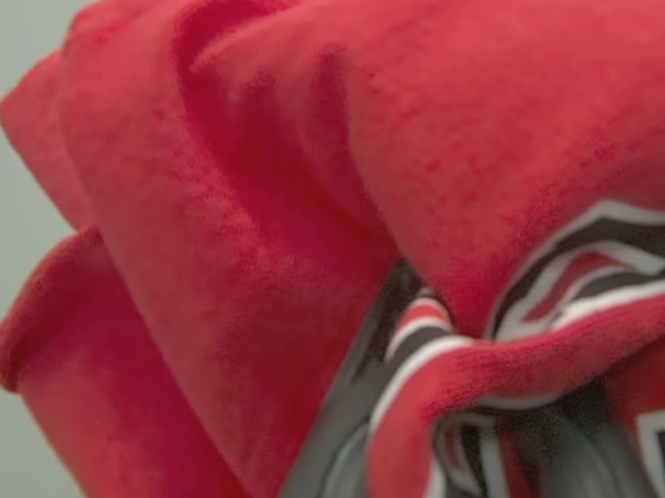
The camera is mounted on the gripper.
The depth gap between the spot at (369, 335) and the farther spot at (80, 352) is 2.8 cm.
The spot at (326, 39) appears at a camera distance of 8.0 cm.
The distance from the spot at (661, 292) to the spot at (369, 335) is 3.3 cm.
